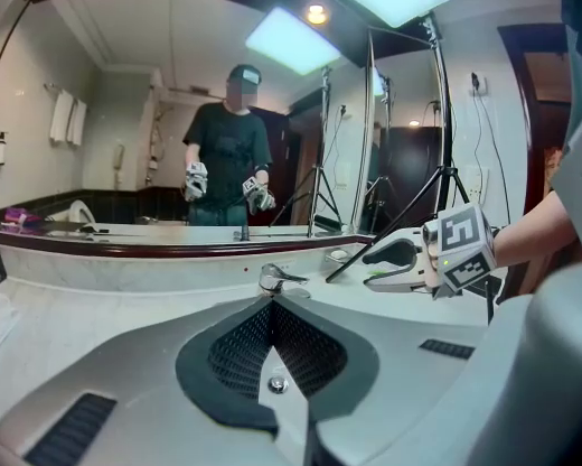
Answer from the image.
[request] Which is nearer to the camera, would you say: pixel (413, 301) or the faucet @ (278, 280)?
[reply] faucet @ (278, 280)
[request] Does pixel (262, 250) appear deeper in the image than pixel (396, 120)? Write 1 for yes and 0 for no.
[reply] 0
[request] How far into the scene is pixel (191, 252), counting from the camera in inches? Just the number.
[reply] 13.9
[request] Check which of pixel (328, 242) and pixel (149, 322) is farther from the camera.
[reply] pixel (328, 242)
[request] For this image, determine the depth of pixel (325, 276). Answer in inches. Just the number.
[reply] 23.5
